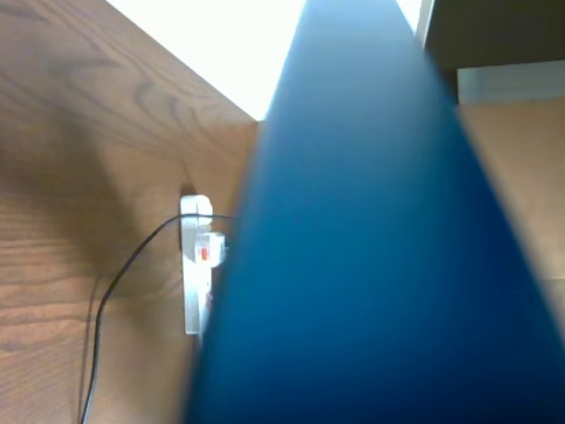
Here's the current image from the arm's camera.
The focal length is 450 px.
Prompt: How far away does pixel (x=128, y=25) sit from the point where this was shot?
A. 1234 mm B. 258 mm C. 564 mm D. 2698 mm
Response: C.

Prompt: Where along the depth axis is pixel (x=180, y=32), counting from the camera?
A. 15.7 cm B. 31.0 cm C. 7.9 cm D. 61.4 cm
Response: D.

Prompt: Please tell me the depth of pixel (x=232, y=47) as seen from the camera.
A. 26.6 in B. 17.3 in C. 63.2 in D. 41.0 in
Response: A.

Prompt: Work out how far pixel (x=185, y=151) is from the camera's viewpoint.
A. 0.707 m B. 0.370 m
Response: A.

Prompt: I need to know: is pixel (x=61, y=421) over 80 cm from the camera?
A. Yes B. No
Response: B.

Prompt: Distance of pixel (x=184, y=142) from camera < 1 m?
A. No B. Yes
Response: B.

